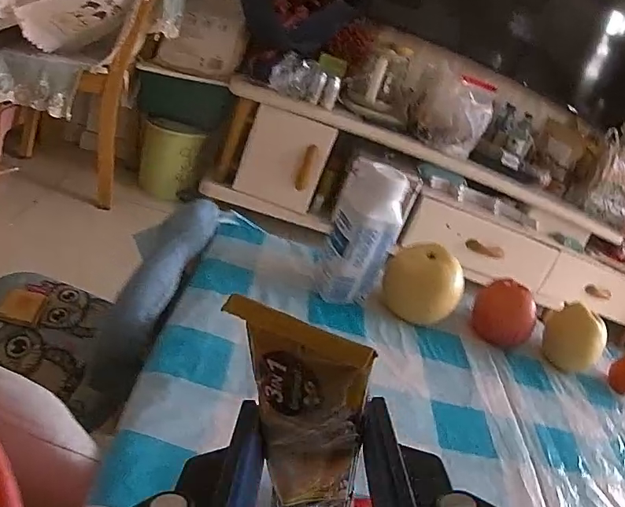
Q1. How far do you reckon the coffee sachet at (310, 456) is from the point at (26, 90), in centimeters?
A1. 138.9 centimeters

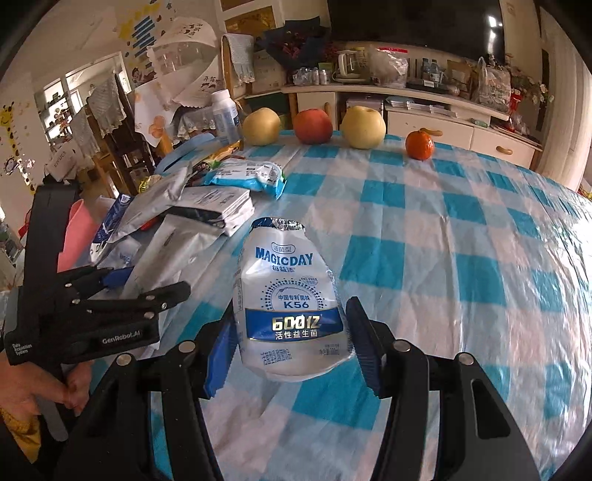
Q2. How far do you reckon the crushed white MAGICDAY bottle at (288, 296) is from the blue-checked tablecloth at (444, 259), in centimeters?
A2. 16.8 centimeters

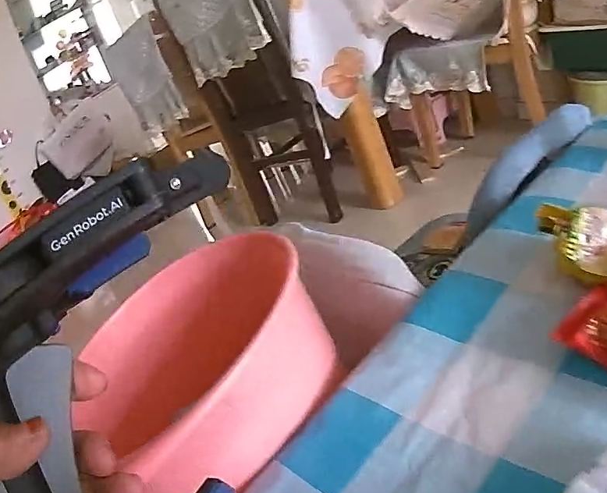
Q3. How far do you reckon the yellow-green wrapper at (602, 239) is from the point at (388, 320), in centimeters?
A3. 15.2 centimeters

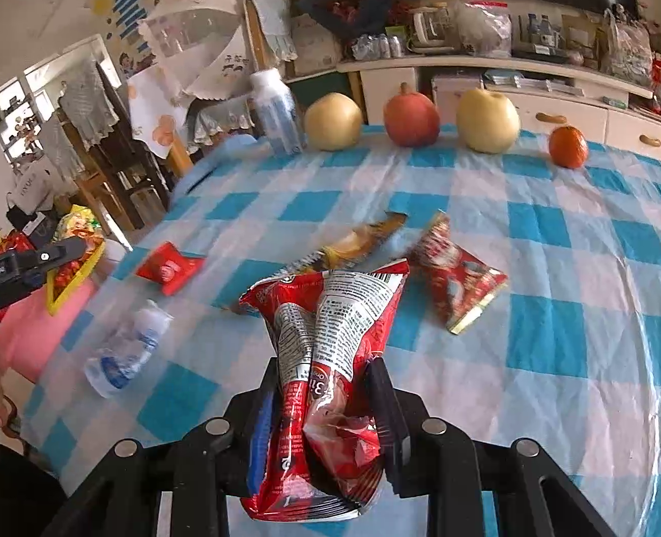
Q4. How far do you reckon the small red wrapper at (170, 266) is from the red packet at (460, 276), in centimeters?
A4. 24.7 centimeters

